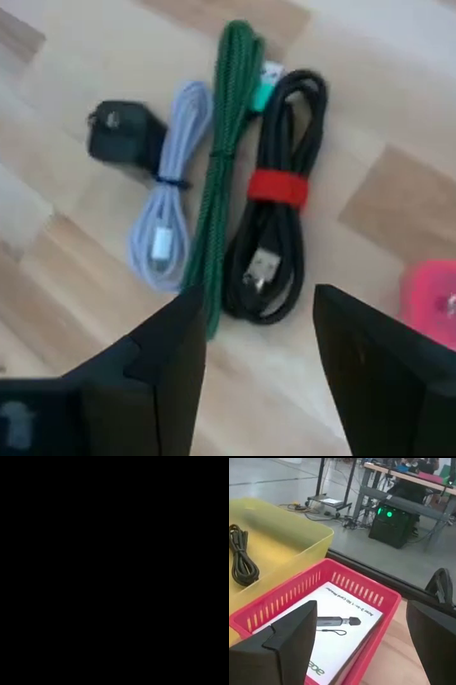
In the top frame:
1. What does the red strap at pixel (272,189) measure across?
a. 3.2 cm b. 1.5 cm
b. 1.5 cm
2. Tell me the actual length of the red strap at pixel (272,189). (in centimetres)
2.8 cm
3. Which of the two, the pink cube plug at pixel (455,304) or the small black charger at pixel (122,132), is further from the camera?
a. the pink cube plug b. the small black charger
b. the small black charger
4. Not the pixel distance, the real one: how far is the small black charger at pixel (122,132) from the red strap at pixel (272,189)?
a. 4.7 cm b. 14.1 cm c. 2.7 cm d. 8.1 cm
d. 8.1 cm
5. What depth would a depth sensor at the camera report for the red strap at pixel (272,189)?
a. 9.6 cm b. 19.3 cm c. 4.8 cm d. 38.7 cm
b. 19.3 cm
